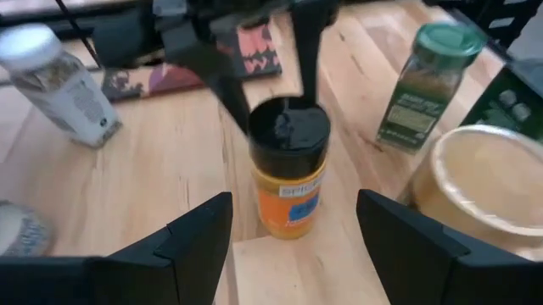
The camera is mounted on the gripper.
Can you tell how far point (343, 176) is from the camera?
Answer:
25.2cm
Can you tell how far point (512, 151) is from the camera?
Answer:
13.2cm
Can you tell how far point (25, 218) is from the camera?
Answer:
19.9cm
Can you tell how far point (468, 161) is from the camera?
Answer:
13.1cm
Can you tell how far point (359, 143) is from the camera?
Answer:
27.4cm
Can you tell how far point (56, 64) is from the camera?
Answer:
21.7cm
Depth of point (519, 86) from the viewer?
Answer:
20.8cm
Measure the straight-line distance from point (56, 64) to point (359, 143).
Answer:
27.1cm
